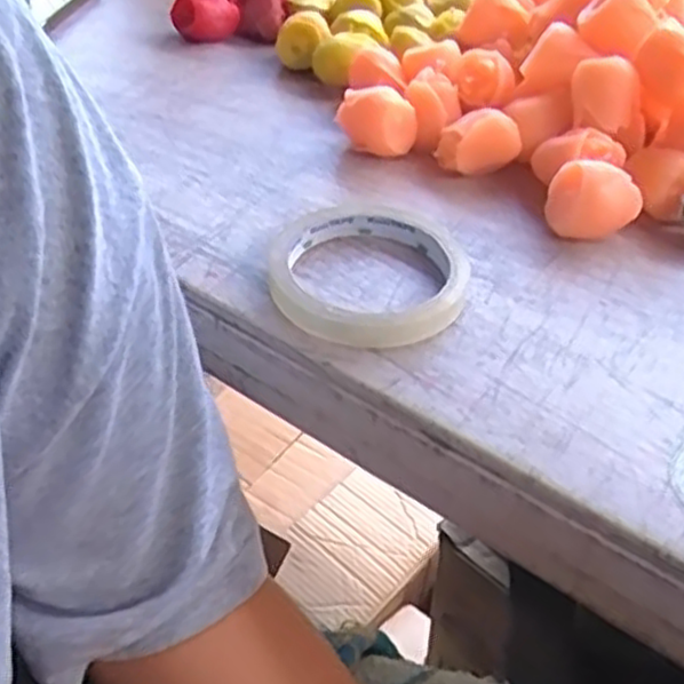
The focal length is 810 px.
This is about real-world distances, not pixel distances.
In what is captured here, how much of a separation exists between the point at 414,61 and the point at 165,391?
300 mm

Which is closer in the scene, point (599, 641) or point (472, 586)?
point (599, 641)

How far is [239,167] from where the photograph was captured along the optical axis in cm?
45.1

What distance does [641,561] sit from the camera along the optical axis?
28.5 cm

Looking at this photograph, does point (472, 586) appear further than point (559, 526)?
Yes

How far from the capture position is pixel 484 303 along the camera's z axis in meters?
0.37

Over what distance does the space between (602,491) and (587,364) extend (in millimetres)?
67

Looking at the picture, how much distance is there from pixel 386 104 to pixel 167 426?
0.24 metres

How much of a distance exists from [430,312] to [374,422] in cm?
5.5

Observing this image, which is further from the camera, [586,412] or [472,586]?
[472,586]

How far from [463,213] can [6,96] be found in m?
0.27

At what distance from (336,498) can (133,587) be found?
0.61m

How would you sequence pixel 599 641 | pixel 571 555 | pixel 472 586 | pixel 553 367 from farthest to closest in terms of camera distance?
1. pixel 472 586
2. pixel 599 641
3. pixel 553 367
4. pixel 571 555

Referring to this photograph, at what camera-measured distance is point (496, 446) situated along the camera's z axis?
312 millimetres

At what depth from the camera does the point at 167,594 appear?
12.27 inches

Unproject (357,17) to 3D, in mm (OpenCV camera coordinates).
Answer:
(11, -225, 563)

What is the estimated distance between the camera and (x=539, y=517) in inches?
11.96

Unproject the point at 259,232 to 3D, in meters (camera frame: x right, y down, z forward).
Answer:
(-0.042, -0.055, 0.407)

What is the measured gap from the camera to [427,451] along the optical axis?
0.32 m

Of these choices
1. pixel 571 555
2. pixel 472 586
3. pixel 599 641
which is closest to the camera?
pixel 571 555

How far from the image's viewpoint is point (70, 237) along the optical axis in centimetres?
22.8

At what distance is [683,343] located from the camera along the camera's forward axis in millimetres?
362

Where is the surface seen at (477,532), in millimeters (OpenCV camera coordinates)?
(55, 78, 328)
